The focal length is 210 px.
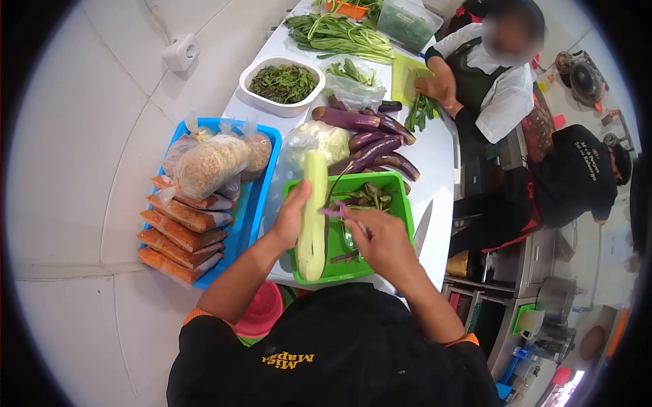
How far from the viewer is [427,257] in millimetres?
576

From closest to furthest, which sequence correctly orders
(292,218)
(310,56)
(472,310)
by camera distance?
(292,218) < (310,56) < (472,310)

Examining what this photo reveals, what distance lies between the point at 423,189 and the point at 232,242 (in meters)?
0.60

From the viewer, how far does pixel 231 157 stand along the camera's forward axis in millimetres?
364

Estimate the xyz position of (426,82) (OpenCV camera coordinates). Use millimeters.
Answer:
(373, -464, 628)

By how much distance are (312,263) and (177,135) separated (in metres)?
0.48

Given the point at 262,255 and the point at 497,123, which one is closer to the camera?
the point at 262,255

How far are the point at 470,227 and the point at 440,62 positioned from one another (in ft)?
3.54

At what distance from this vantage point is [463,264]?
1.24 metres

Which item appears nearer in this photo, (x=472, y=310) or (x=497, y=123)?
(x=497, y=123)

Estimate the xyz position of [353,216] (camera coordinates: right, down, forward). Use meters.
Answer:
(0.041, 0.018, 0.337)

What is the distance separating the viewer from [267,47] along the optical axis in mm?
677

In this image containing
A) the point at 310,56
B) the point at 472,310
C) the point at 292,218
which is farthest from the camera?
the point at 472,310

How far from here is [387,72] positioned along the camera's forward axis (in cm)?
70.9

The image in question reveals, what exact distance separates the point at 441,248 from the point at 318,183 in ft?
1.58

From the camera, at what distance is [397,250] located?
28.2 cm

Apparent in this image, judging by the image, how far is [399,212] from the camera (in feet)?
1.67

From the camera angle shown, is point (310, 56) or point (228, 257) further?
point (310, 56)

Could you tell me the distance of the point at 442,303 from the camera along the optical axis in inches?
11.18

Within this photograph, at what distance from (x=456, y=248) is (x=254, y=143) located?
1501 millimetres

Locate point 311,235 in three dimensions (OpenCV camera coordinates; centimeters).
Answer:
(-2.8, 5.2, 35.2)

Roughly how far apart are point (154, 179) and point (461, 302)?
1.79 m

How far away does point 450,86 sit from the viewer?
47.4 centimetres
